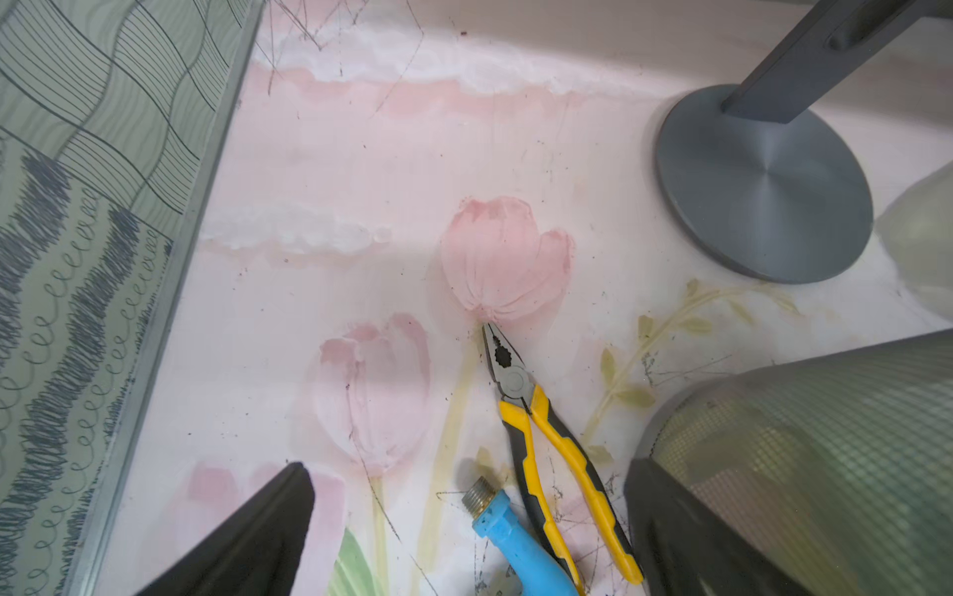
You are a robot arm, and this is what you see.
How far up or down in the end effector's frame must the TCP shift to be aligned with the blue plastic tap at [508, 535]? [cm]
12.3 down

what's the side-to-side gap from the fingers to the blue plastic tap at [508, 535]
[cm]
2.2 to the right

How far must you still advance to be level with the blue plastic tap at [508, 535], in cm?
5.4

